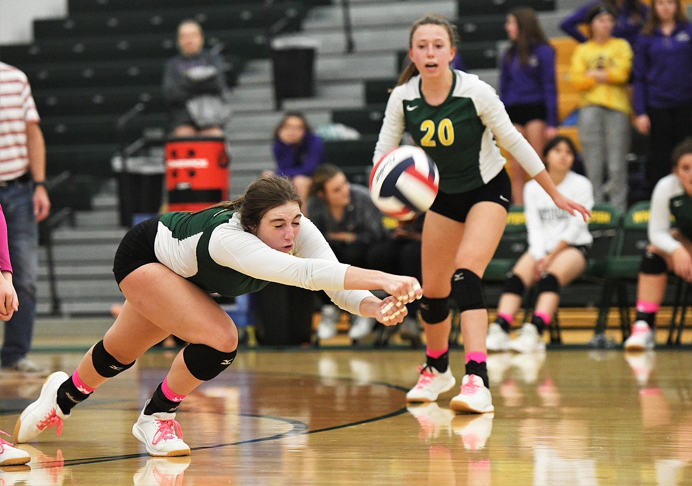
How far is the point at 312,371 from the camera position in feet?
40.4

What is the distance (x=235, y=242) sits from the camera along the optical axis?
631 centimetres

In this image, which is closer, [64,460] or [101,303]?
[64,460]

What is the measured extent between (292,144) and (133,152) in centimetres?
532

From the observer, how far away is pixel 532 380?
10789 mm

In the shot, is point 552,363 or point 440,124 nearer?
point 440,124

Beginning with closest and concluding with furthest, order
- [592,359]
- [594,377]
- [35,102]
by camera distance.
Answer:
[594,377], [592,359], [35,102]

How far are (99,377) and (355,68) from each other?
16188mm

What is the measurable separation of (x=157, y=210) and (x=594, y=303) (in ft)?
16.8

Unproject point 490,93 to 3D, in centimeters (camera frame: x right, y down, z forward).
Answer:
(65, -67, 894)

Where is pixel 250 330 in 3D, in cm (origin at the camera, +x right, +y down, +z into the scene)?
(-84, 76, 1758)

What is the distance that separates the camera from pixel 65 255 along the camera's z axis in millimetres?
21547

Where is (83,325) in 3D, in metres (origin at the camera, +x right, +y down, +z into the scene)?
(-2.51, 0.79, 19.19)

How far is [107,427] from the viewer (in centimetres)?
820

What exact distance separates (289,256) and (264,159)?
15.8 metres

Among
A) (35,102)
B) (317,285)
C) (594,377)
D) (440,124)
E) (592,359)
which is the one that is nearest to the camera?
(317,285)

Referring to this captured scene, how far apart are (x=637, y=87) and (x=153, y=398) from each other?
32.7ft

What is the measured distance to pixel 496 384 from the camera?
10.5 m

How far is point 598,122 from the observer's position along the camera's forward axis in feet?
55.0

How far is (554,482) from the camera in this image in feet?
18.2

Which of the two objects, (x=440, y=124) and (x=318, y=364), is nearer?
(x=440, y=124)

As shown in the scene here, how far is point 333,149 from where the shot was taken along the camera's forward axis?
20.0 meters

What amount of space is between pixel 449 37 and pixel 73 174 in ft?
46.9
